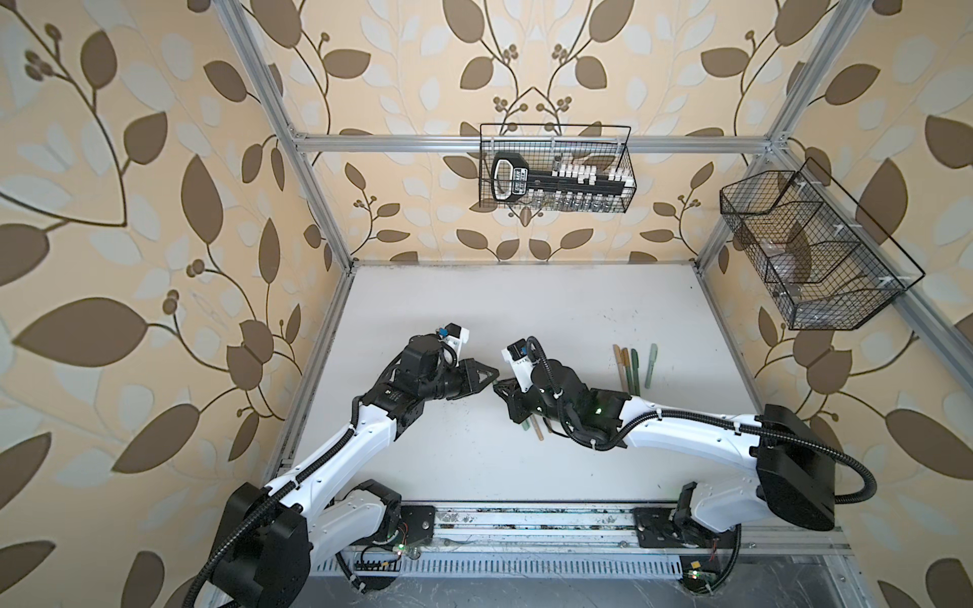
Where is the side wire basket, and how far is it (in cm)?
(826, 266), 74.3 cm
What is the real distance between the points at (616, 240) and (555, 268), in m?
0.215
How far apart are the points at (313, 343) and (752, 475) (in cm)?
108.4
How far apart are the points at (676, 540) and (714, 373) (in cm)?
43.7
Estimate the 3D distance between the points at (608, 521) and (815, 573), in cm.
38.0
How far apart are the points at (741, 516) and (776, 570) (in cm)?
29.0
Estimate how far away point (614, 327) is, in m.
1.084
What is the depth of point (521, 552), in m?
0.726
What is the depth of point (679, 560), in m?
0.713
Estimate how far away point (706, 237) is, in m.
1.185
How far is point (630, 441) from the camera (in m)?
0.557
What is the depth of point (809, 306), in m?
0.640
